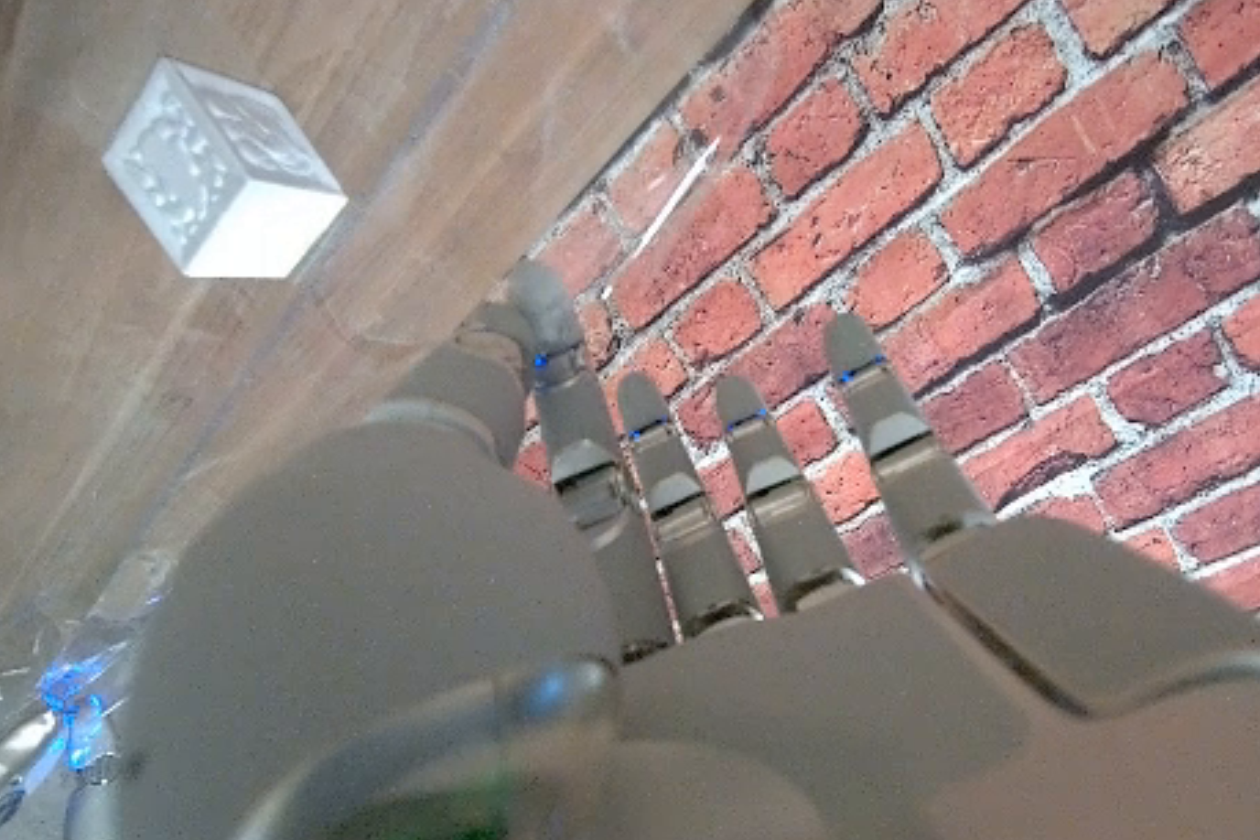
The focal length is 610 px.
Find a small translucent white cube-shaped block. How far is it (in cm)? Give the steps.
Position in the image: (218, 171)
Opposite edges: (149, 224), (289, 118)
Size in the image = sqrt((289 - 149)^2 + (224 - 118)^2) = 176 px
True size: about 7.0 cm
Depth = focal length * true size / size in the image = 610 * 7.0 / 176 = 24.3 cm
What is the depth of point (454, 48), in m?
0.33
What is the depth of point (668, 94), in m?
0.56
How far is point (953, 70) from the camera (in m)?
0.50
